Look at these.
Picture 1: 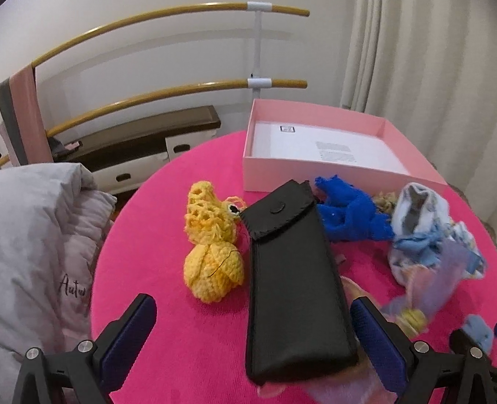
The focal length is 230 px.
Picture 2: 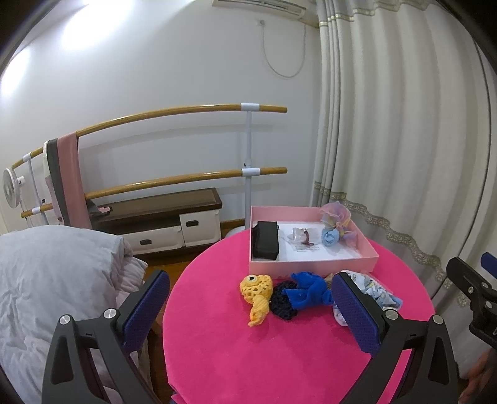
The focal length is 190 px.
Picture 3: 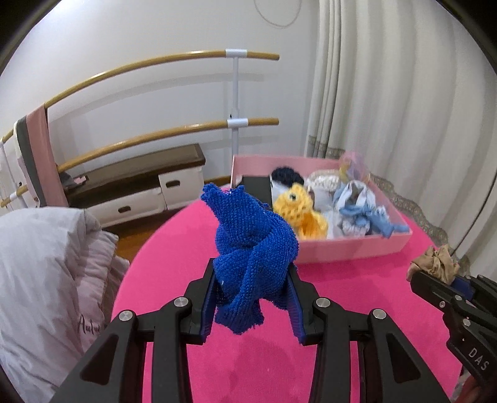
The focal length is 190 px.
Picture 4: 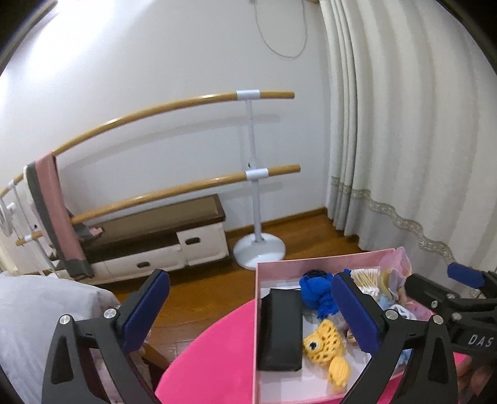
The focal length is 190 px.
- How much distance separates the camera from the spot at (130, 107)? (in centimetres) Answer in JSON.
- {"value_cm": 80.8}
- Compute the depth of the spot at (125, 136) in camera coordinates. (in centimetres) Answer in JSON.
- {"value_cm": 88.7}
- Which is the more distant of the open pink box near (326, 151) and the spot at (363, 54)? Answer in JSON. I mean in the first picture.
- {"value": "spot at (363, 54)"}
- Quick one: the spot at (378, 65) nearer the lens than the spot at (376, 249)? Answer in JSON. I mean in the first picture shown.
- {"value": false}
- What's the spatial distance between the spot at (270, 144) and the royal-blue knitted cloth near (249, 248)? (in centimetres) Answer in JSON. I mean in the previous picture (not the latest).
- {"value_cm": 170.7}
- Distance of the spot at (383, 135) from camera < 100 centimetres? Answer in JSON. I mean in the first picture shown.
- {"value": true}
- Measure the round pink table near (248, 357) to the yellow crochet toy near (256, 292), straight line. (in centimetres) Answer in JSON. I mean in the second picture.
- {"value_cm": 11.3}
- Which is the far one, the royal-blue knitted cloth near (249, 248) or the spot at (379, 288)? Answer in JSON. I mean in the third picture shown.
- {"value": "spot at (379, 288)"}
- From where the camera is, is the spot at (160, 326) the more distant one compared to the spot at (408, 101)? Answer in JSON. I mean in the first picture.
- {"value": false}
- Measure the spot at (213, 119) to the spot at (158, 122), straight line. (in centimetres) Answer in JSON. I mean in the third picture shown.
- {"value_cm": 41.3}
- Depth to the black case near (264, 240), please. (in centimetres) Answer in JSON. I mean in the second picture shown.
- {"value_cm": 44.2}
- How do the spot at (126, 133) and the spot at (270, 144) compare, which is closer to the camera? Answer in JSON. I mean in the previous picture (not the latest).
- {"value": "spot at (126, 133)"}
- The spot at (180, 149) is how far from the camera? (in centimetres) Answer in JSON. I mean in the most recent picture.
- {"value_cm": 104.6}
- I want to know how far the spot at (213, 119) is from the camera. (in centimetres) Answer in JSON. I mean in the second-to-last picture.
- {"value_cm": 130.6}
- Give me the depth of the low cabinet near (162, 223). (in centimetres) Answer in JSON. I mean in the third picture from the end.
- {"value_cm": 136.5}
